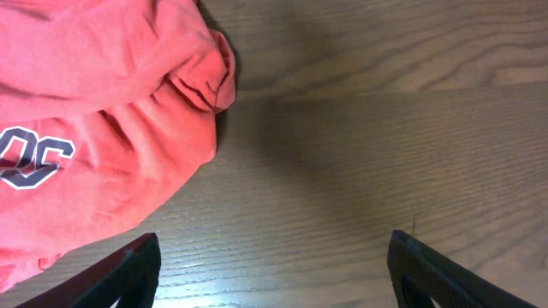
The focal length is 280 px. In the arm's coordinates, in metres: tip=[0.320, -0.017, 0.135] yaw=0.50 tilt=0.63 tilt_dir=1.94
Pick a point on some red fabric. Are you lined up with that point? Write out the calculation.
Red fabric: pixel (116, 65)
Spot straight below the gripper: (255, 227)
Offset right in the picture: about -0.124 m
Offset up in the picture: about 0.136 m
Picture right, in the arm's axes = (cos(yaw), sin(yaw)) = (cos(0.50), sin(0.50)) = (0.878, 0.479)
Picture up, in the arm's axes = (-sin(yaw), cos(yaw)) = (-0.479, 0.878)
Move = offset right * picture right + offset up * picture up = -0.124 * (0.878, 0.479) + 0.136 * (-0.479, 0.878) = (-0.174, 0.060) m
New position = tip + move = (0.320, -0.017) + (-0.174, 0.060) = (0.146, 0.043) m
Distance to move = sqrt((-0.174)^2 + 0.060^2) = 0.184 m
Lined up (within 0.02 m)? 0.184 >= 0.02, so no
